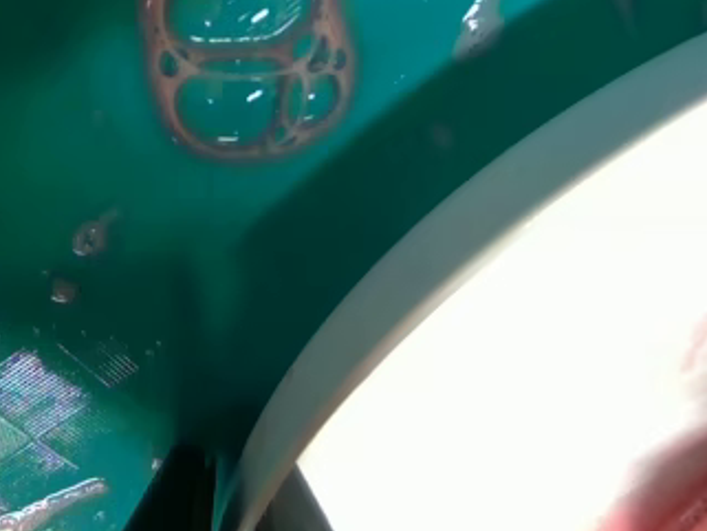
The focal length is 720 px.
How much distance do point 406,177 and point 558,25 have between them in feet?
0.072

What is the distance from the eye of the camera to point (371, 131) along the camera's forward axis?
78mm

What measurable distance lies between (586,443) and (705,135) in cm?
5.2

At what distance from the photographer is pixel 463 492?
118 millimetres

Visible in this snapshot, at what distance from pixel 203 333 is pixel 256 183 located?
0.021 meters

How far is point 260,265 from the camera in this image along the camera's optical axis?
0.274 ft

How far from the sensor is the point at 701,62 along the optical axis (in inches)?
3.33

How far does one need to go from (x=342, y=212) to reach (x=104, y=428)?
42mm

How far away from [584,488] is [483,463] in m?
0.022

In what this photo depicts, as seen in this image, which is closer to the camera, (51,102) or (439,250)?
(51,102)

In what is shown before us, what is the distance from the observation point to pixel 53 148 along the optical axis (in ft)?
0.219

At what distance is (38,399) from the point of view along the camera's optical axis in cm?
8.5

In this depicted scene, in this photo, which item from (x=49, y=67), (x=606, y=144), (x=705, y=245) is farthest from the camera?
(x=705, y=245)

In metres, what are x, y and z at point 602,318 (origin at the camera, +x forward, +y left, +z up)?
(0.105, -0.033, -0.007)

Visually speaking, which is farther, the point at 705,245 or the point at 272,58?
the point at 705,245

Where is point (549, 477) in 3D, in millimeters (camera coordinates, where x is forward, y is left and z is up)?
(122, -30, -33)

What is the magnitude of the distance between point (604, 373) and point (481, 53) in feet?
0.184

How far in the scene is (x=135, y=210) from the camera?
74mm

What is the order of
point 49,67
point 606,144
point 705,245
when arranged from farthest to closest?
point 705,245 > point 606,144 > point 49,67

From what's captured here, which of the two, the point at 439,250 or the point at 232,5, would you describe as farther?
the point at 439,250

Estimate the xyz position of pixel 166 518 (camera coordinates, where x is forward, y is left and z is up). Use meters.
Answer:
(0.070, 0.019, -0.025)

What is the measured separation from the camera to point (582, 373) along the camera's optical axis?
0.362 ft

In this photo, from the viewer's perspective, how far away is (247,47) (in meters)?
0.068
